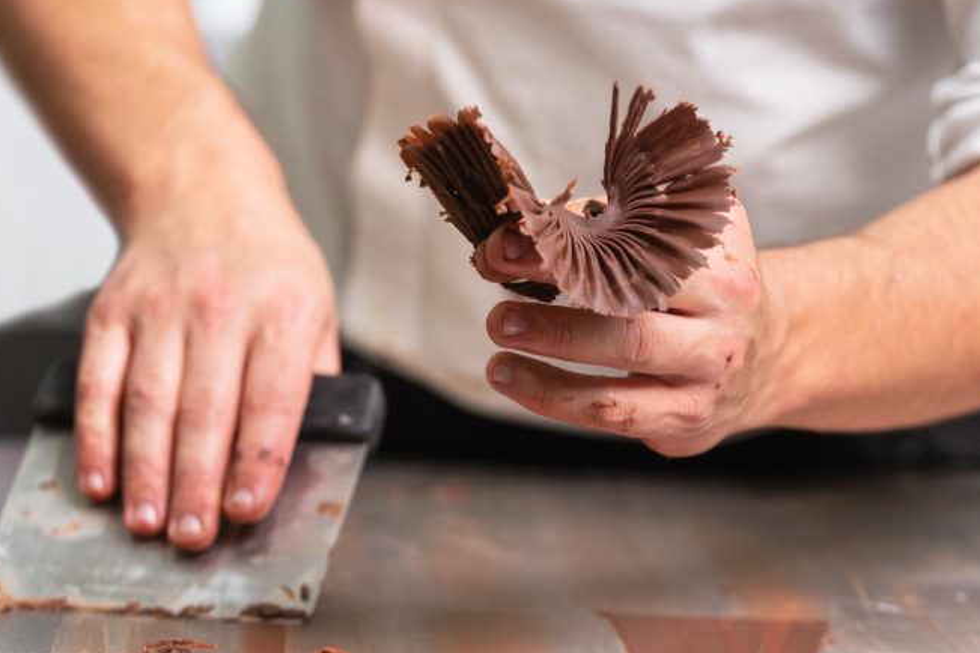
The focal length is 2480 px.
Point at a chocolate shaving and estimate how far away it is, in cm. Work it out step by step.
Position in the image: (605, 233)
Opposite edges: (405, 164), (726, 220)
Size in the image = √((726 − 405)² + (220 − 164)²) = 326 px
Actual size ≈ 13.7 cm
Distance = focal length × actual size ÷ size in the image = 2480 × 13.7 ÷ 326 = 104.2 cm
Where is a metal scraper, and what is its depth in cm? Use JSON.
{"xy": [152, 570], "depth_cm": 123.8}
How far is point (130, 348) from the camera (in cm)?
130.5
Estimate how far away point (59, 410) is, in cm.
131.7
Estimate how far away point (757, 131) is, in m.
1.47
